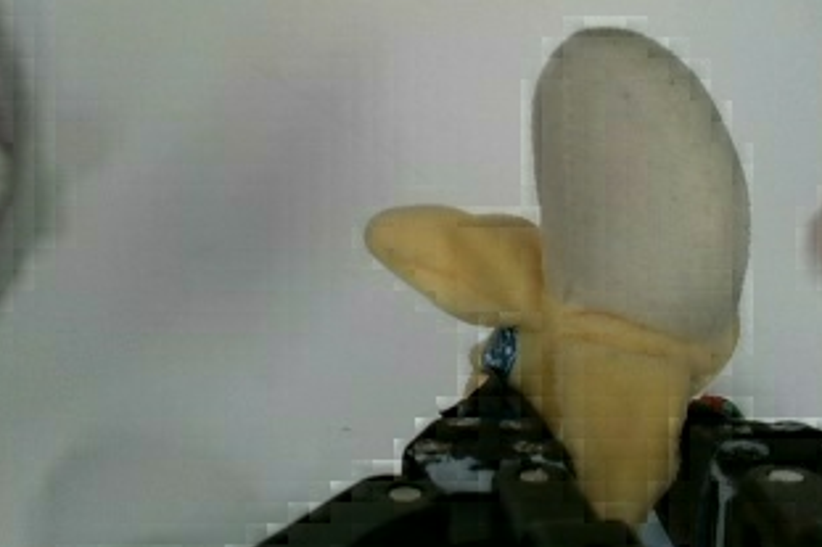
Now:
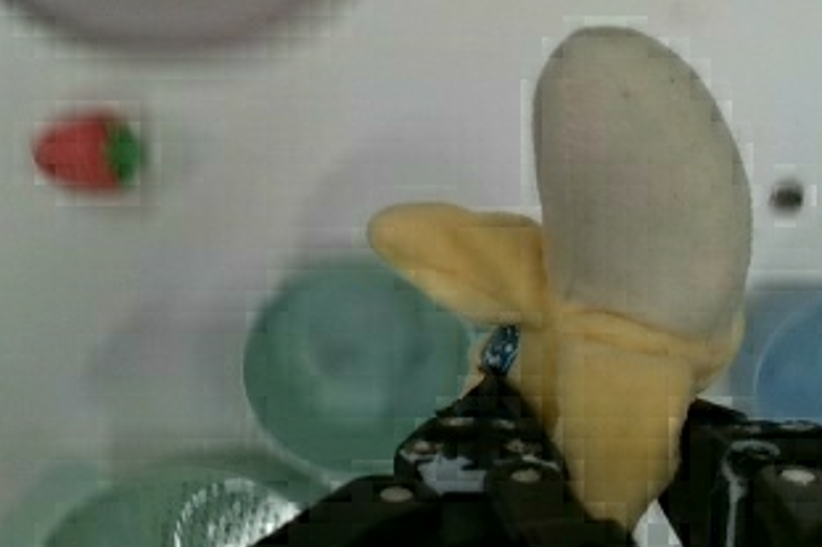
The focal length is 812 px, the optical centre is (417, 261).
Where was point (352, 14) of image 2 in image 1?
out of view
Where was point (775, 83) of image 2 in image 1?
out of view
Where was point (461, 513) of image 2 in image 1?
on the gripper
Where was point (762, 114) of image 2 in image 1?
out of view
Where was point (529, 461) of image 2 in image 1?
on the gripper
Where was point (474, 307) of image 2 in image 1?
moved
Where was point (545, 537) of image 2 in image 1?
on the gripper
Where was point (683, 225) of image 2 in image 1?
moved
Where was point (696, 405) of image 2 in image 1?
on the gripper
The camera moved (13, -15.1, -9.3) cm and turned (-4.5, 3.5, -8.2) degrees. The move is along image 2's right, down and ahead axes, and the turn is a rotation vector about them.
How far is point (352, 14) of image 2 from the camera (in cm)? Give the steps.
Same point in image 1: out of view, so can't triangulate
Depth ≈ 50.1 cm
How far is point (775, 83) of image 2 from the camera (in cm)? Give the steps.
Same point in image 1: out of view, so can't triangulate
Depth ≈ 49.0 cm
